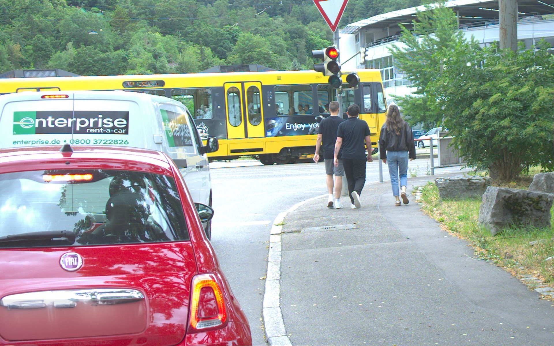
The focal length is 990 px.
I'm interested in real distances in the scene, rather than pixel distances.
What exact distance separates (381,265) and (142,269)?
6.32m

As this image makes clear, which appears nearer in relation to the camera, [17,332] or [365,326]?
[17,332]

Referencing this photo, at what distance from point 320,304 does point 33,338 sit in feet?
15.0

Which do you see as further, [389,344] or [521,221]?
[521,221]

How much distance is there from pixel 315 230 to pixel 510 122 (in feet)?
19.0

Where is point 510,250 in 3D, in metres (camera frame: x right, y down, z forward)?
(2.48, 0.85, 10.42)

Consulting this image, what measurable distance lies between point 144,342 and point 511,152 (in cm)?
1587

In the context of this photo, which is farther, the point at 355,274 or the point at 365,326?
the point at 355,274

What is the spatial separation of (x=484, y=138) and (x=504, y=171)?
4.59 ft

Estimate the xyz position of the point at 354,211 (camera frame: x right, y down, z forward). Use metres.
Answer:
(1.31, 0.69, 16.21)

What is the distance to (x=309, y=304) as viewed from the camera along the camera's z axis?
8.47 metres

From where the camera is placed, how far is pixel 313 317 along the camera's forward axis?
7.97m

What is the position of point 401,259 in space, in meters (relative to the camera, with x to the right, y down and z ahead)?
(1.35, 0.95, 10.56)

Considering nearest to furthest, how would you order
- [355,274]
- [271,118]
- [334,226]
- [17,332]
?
[17,332], [355,274], [334,226], [271,118]

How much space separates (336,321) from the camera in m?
7.70

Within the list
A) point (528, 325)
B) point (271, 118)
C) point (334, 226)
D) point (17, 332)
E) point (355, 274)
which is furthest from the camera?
point (271, 118)

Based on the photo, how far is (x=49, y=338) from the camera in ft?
13.2

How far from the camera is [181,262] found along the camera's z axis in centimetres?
436

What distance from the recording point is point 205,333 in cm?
427

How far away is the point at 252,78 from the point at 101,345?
32081mm

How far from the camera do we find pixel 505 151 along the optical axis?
1825cm

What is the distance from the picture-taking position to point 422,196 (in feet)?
58.0

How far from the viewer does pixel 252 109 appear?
124 ft
